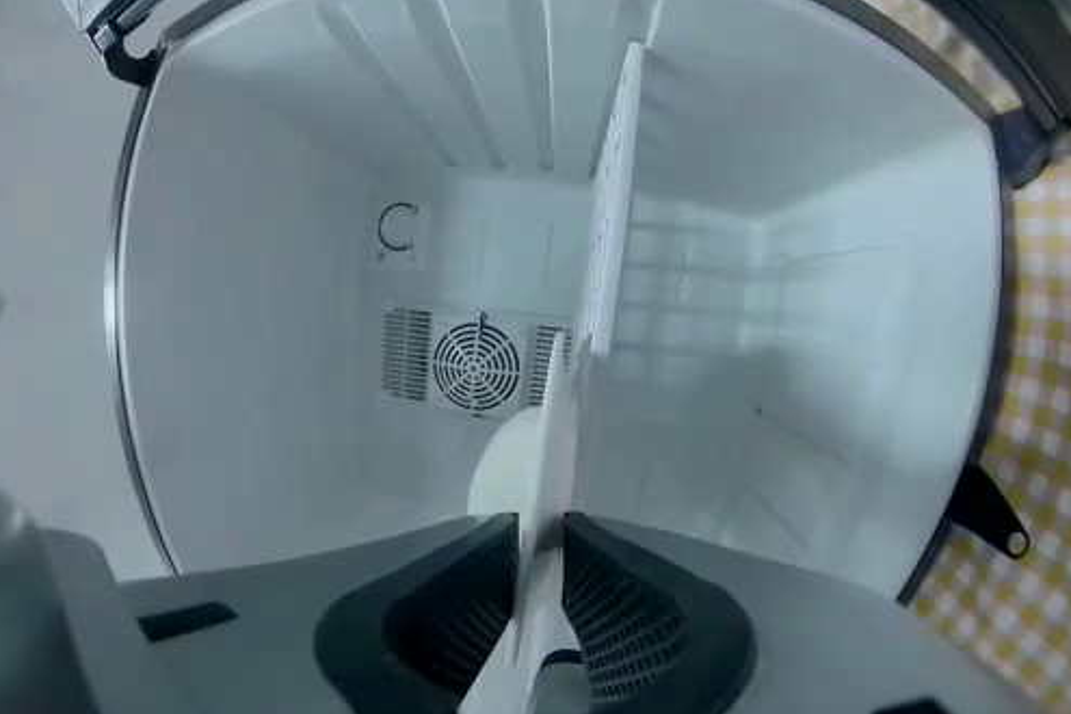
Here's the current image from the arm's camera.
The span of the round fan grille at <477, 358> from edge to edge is 3.1 in.
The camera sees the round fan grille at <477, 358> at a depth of 11.4 in.
